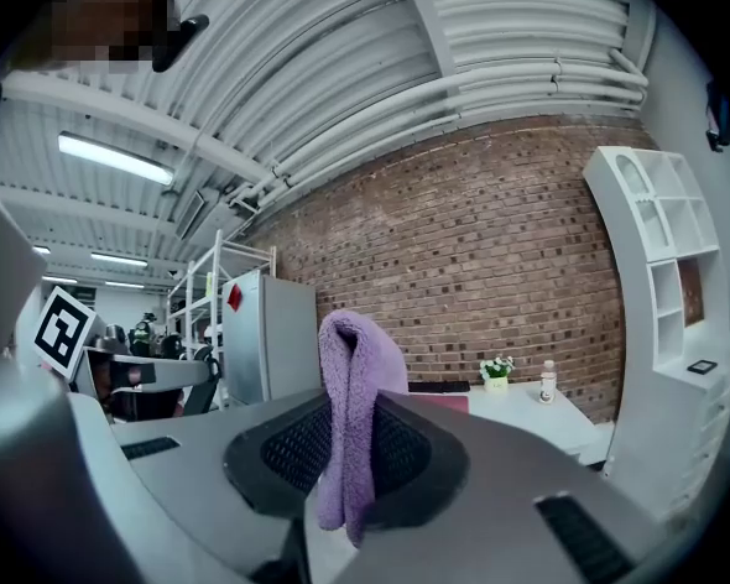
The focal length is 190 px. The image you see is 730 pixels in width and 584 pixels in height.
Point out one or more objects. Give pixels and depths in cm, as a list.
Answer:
- purple cloth (350, 394): 8.3 cm

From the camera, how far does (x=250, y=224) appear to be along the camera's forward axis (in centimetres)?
218.5

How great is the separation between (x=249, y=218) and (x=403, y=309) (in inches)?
82.30

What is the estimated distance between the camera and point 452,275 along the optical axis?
3.624ft

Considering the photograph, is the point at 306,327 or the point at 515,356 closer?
the point at 515,356

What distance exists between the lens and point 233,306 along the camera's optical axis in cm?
105.3

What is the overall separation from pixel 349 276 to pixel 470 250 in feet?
2.829

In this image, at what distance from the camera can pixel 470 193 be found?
1.088m

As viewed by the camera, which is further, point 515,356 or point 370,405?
point 515,356

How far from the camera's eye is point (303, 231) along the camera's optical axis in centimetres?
171.4

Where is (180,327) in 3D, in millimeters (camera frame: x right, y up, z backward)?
(-2644, -496, -1951)

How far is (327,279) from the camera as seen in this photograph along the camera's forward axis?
1.520 meters

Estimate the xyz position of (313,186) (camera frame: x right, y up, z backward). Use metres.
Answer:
(-0.510, 1.080, -1.716)

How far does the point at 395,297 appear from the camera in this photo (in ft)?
4.107

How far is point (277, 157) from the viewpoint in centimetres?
159.4

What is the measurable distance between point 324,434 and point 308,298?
4.538 ft

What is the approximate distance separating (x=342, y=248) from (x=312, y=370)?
0.991 m

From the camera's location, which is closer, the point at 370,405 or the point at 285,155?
the point at 370,405
